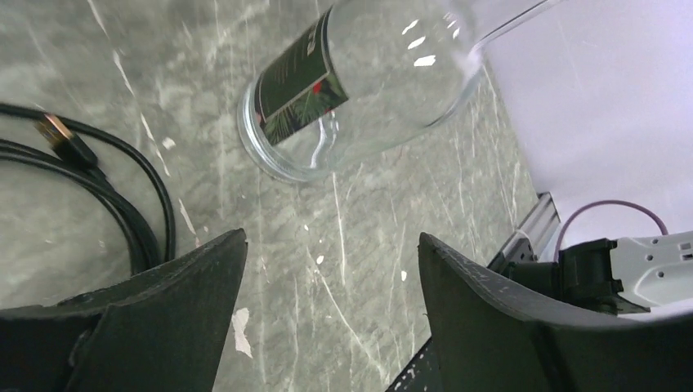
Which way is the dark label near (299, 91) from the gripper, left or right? Left
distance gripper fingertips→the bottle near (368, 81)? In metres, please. About 0.084 metres
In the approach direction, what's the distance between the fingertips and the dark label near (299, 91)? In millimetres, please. About 94 millimetres
